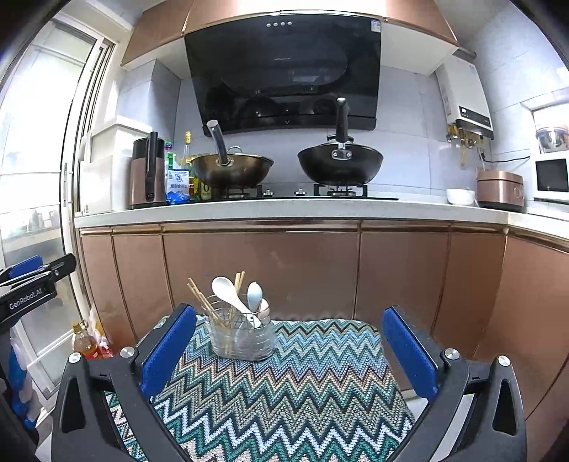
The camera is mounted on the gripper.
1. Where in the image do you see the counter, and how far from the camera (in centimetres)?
x=285, y=207, 53.2 centimetres
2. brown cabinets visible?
yes
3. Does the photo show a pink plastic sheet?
no
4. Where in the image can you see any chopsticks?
x=200, y=299
